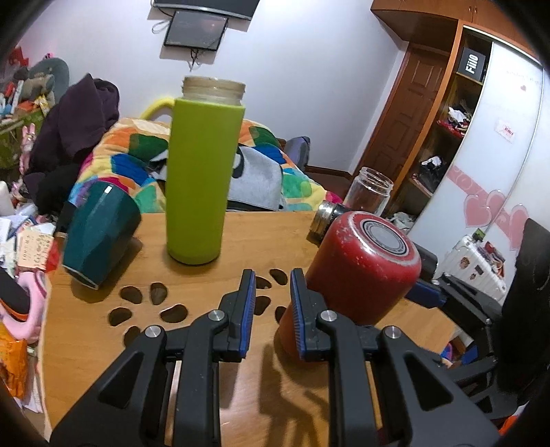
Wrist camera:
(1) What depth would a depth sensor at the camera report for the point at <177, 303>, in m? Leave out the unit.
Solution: 0.17
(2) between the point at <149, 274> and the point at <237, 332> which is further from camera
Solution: point at <149, 274>
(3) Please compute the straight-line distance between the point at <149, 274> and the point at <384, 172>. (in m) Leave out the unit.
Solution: 2.44
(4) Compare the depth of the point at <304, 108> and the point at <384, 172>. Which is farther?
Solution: point at <384, 172>
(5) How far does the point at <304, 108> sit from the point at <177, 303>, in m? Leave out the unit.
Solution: 2.00
